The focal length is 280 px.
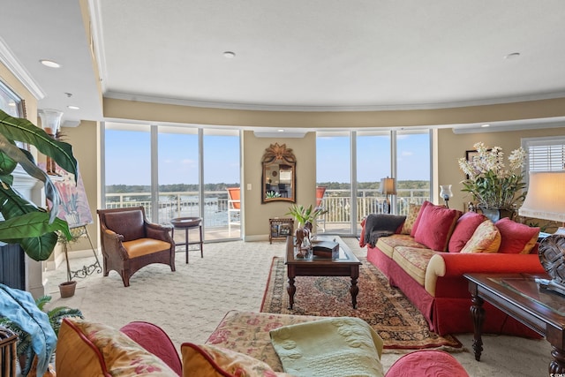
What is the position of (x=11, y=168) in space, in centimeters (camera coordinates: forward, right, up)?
(102, -99, 7)

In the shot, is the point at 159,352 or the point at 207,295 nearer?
the point at 159,352

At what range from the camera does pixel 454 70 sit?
12.0 feet

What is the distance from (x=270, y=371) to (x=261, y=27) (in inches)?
109

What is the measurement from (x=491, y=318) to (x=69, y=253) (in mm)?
5541

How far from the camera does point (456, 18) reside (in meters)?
2.52

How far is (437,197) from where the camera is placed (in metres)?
5.86

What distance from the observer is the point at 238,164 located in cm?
595

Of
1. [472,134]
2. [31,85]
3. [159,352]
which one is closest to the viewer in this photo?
[159,352]

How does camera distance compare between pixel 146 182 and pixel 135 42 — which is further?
pixel 146 182

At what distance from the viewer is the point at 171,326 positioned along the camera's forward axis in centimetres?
241

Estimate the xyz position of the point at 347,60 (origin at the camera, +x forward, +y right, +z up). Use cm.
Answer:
(336, 79, 155)

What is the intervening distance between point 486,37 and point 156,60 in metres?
3.61

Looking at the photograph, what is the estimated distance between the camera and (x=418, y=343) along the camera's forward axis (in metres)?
2.09

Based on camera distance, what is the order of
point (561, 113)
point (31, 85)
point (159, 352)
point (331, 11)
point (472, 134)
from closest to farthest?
point (159, 352) < point (331, 11) < point (31, 85) < point (561, 113) < point (472, 134)

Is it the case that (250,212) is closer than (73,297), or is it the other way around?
(73,297)

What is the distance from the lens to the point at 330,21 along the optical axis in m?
2.55

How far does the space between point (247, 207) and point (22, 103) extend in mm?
3808

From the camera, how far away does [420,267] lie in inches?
98.5

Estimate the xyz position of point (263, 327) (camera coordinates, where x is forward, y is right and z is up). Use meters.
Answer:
(1.43, -0.10, -0.72)

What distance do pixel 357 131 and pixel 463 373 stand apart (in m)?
5.41

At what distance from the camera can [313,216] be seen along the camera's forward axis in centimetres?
389

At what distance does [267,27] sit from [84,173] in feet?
12.7
